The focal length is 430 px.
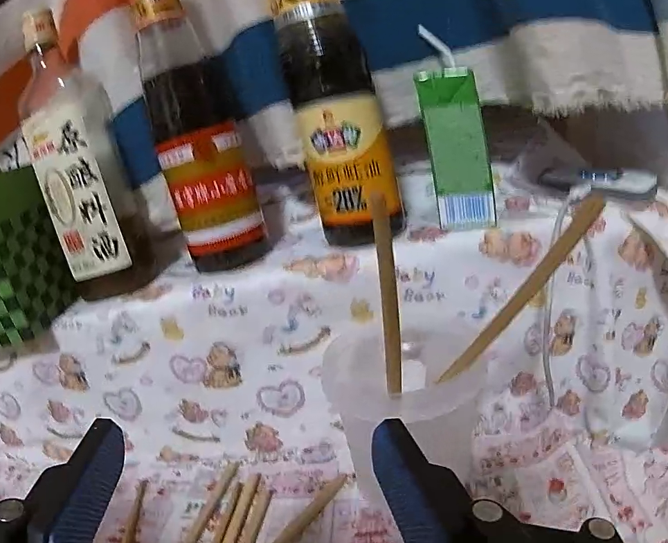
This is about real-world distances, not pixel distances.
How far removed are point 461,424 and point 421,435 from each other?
2.6cm

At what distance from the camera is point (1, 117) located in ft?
1.027

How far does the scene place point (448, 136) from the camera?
26.6cm

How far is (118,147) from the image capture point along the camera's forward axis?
300 millimetres

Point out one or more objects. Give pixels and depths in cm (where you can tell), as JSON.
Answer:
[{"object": "cable", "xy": [549, 308]}, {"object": "green drink carton", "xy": [457, 151], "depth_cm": 26.8}, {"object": "clear plastic cup", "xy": [442, 433]}]

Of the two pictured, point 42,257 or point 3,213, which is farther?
point 42,257

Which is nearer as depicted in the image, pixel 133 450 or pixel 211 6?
pixel 211 6

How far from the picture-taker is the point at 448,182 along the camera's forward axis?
0.278m

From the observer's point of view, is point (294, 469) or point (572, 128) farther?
point (572, 128)

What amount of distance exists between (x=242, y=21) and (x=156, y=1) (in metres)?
0.065

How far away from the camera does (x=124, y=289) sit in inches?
11.99

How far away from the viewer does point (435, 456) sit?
0.215 meters

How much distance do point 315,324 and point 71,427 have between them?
24.5 cm

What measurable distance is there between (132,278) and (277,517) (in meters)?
0.210

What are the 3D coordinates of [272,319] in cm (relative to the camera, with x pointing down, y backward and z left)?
(3.3, -28.5, 4.2)

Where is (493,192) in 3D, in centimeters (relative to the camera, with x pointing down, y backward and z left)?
(-5.5, -27.4, -11.0)

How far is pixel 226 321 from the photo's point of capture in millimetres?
284

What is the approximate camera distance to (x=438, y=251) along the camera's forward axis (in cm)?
27.5
